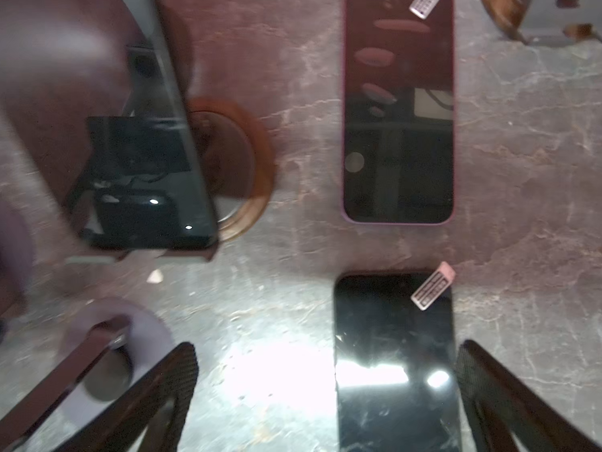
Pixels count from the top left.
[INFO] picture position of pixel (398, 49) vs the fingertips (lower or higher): higher
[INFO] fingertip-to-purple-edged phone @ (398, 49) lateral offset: 5.1 cm to the right
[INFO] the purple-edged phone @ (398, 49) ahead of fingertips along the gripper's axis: 13.4 cm
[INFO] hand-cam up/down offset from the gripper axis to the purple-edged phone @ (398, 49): 9.2 cm up
